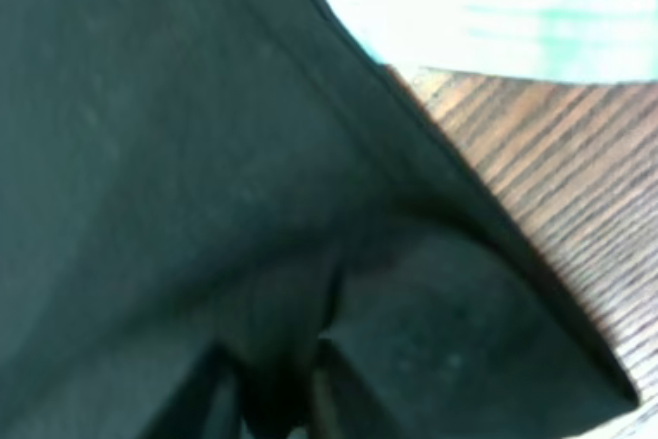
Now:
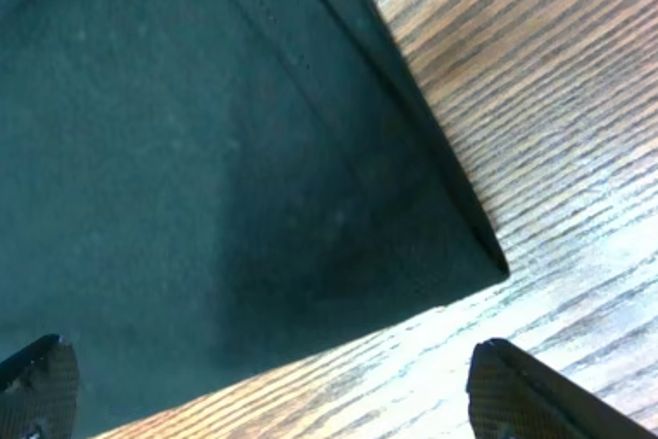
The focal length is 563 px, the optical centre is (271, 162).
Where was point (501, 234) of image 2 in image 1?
[623, 350]
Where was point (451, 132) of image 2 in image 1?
[553, 258]
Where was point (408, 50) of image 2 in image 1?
[499, 190]
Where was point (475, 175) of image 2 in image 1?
[584, 296]
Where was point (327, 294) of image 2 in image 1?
[455, 424]
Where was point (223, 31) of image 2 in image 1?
[324, 191]
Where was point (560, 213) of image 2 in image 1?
out of view
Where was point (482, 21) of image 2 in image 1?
[565, 155]
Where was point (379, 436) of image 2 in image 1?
out of view
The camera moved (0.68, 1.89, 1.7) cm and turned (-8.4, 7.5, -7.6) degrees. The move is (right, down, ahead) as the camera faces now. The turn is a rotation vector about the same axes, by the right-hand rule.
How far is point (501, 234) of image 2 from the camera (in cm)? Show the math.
Match in image 1: (623, 350)
Lens distortion: small
With the camera's turn undone = (623, 350) rotated by (8.4, -7.5, 7.6) degrees = (497, 288)
Parallax in y = 288 - 234 = 54 px
Pixels from centre = 288 - 162 = 126 px
Depth = (focal length * move down - pixels from centre * move ahead) / parallax = (563 * 1.89 - 126 * 1.7) / 54 = (1064.07 - 214.2) / 54 = 849.87 / 54 = 15.7 cm
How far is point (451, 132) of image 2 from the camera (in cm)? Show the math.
Match in image 1: (553, 258)
Lens distortion: small
With the camera's turn undone = (553, 258) rotated by (8.4, -7.5, 7.6) degrees = (454, 201)
Parallax in y = 201 - 132 = 69 px
Pixels from centre = 201 - 162 = 39 px
Depth = (focal length * move down - pixels from centre * move ahead) / parallax = (563 * 1.89 - 39 * 1.7) / 69 = (1064.07 - 66.3) / 69 = 997.77 / 69 = 14.5 cm
